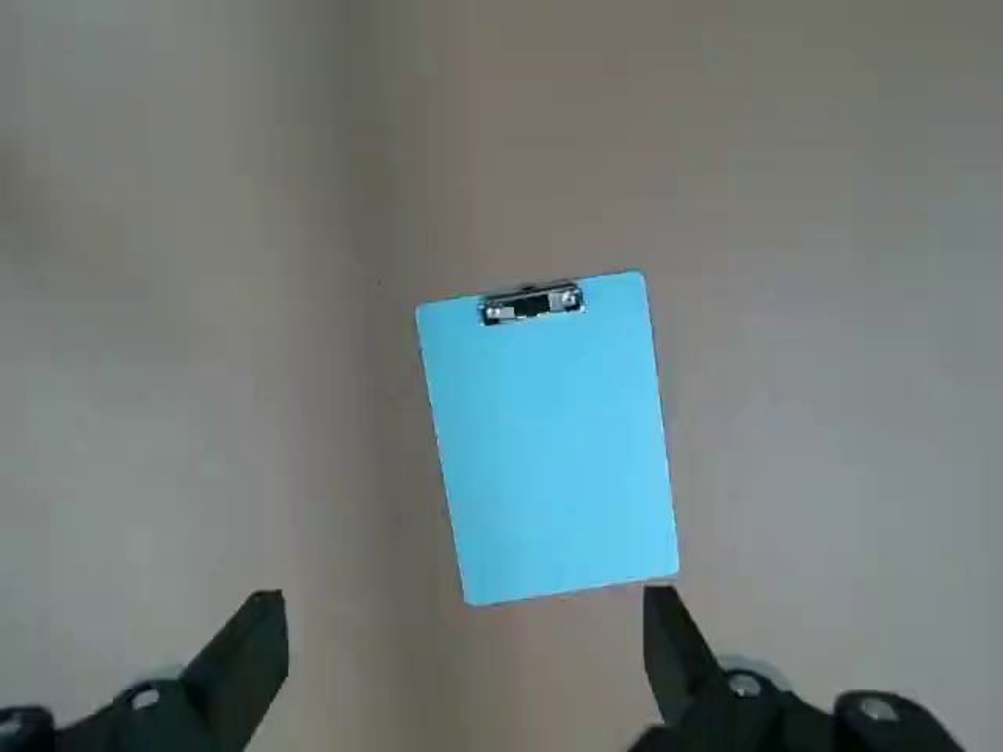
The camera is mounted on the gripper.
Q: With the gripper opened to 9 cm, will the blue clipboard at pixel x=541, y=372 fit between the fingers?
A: No.
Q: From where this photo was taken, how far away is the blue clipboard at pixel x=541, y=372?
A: 59.1 cm.
